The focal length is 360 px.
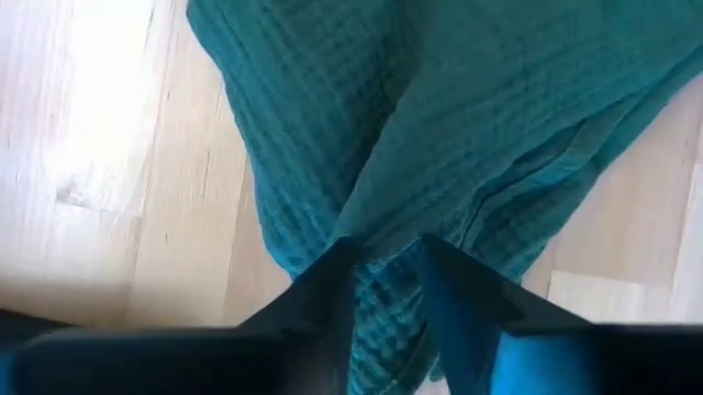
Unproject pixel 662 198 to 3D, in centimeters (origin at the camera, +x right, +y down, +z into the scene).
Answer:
(12.9, 0.0, 14.6)

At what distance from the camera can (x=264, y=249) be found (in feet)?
0.54

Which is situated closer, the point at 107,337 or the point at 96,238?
the point at 107,337

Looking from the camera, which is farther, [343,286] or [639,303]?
[639,303]

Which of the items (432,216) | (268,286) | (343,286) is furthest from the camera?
(268,286)

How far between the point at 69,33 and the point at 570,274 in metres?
0.26

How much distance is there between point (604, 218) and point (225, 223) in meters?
0.17

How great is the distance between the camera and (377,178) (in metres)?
0.12

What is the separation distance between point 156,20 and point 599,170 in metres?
0.21

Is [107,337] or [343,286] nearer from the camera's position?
[107,337]

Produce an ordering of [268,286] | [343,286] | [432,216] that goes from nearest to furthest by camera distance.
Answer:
[343,286]
[432,216]
[268,286]

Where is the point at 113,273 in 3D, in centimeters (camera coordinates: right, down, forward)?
(-11.7, 3.7, 17.4)

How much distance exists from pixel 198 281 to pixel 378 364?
96 mm

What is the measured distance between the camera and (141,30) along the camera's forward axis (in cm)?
17.3

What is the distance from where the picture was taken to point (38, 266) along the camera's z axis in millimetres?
179

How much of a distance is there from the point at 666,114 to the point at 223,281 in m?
0.20

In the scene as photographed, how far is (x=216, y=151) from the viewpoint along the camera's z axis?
0.551ft

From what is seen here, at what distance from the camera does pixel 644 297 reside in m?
0.15

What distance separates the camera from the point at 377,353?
12.1 centimetres

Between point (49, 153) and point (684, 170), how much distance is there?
291mm

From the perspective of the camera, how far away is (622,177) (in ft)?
0.48

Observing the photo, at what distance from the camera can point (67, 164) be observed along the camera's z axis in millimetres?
177

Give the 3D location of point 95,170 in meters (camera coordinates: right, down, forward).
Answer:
(-0.127, -0.013, 0.176)
